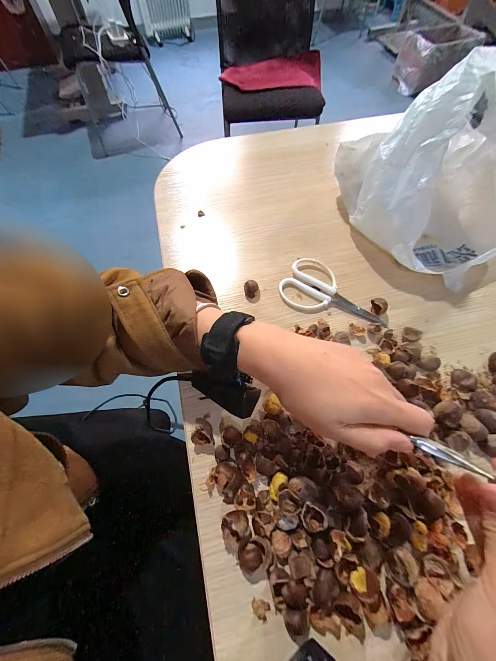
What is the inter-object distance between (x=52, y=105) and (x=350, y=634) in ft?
9.264

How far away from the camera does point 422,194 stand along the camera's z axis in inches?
12.17

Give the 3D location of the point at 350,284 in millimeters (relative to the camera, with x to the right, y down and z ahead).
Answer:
(144, -65, 364)

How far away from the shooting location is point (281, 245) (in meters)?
0.392

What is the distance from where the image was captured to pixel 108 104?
5.548ft

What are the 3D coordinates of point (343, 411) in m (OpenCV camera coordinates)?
(0.073, 0.062, 0.196)

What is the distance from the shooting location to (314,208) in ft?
1.416

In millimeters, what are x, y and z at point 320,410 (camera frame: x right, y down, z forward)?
(56, 62, 198)

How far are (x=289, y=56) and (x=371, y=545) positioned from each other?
1722 millimetres

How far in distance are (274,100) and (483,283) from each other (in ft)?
3.913

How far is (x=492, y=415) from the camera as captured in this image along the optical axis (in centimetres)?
27.2

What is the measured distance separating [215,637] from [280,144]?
2.260 feet

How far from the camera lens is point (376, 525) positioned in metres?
0.233

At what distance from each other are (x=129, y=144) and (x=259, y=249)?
1835 millimetres

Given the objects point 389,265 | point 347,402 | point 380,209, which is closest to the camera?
point 347,402

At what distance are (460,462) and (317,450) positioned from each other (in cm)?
11.8

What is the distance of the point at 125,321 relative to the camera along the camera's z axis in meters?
0.256

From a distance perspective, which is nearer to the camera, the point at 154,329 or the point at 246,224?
the point at 154,329

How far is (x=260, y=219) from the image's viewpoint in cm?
41.5

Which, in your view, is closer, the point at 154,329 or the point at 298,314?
the point at 154,329

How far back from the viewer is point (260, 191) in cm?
44.1

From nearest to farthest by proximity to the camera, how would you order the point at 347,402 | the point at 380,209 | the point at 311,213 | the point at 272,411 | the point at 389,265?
the point at 347,402
the point at 272,411
the point at 380,209
the point at 389,265
the point at 311,213

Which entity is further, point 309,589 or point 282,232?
point 282,232
